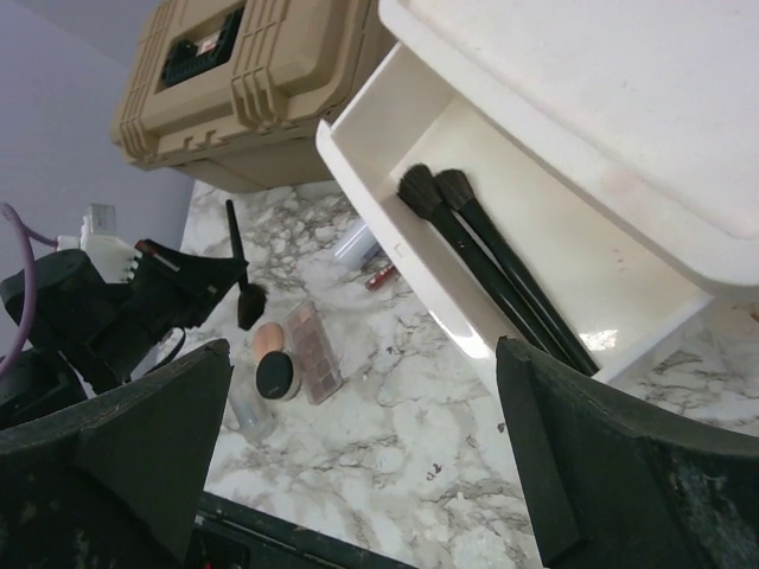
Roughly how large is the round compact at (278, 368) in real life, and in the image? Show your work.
Real span ≈ 6.1 cm
Opposite edges: (278, 351), (278, 400)
Span in pixels = 400 − 351 = 49 px
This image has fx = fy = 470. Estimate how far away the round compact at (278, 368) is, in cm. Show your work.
Depth = focal length × real span / span in pixels = 470 × 6.1 / 49 = 58.5 cm
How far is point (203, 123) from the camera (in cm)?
52.8
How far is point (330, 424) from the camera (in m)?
0.552
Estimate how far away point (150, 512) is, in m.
0.097
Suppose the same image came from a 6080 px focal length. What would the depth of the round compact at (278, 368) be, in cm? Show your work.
Depth = focal length × real span / span in pixels = 6080 × 6.1 / 49 = 756.9 cm
